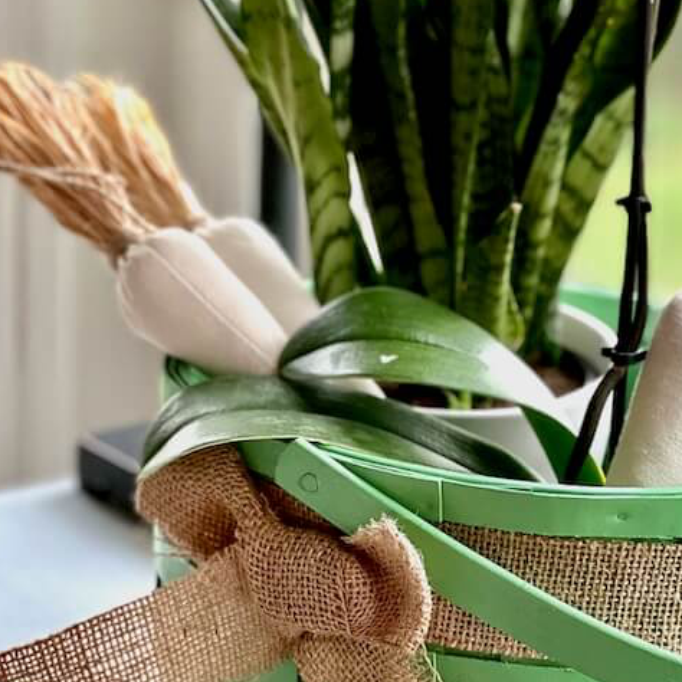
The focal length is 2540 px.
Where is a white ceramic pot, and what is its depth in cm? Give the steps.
Location: (571, 402)
Endpoints: (504, 446), (609, 327)
Apparent size = √((609 − 504)² + (446 − 327)²) = 159 px
Actual size ≈ 6.6 cm
Depth = focal length × actual size ÷ apparent size = 2540 × 6.6 ÷ 159 = 105.4 cm
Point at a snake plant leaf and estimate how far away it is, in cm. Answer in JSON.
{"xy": [382, 43], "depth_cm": 110.6}
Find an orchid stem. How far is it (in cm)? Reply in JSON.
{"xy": [635, 217], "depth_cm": 94.7}
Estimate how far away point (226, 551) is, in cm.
96.9
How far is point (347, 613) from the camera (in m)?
0.924
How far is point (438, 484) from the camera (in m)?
0.913
